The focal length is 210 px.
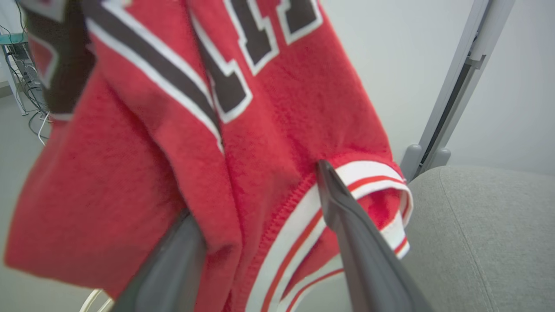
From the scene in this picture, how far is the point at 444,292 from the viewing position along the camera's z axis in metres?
0.236

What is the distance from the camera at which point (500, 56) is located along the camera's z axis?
456mm

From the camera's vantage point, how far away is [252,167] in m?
0.090

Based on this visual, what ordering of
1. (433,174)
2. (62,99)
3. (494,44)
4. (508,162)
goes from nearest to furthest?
(62,99)
(433,174)
(494,44)
(508,162)

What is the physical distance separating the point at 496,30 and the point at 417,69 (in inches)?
6.72

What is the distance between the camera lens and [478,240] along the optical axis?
0.247 metres

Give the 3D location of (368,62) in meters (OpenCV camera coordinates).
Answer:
(0.243, -0.241, 0.543)

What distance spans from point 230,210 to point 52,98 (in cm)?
7.4

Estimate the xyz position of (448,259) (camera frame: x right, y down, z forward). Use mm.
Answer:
(218, 132, 254)

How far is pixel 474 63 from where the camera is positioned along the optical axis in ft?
1.581

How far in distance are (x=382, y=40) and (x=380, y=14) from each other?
0.186ft

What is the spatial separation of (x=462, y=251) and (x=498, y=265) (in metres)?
0.037

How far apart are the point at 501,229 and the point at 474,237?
0.034 m

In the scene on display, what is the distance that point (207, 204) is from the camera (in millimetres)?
78

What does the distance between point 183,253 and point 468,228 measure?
352 millimetres

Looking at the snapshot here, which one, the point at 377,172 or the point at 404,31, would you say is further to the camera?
the point at 404,31

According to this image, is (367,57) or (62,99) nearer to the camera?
(62,99)

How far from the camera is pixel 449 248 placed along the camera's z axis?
0.263 metres

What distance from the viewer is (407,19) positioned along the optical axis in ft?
1.550

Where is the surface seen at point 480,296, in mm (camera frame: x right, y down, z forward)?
(213, 147, 202)

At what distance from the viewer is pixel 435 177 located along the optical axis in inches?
14.81

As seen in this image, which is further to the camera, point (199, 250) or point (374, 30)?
point (374, 30)

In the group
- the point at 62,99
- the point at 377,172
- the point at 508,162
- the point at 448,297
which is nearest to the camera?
the point at 62,99
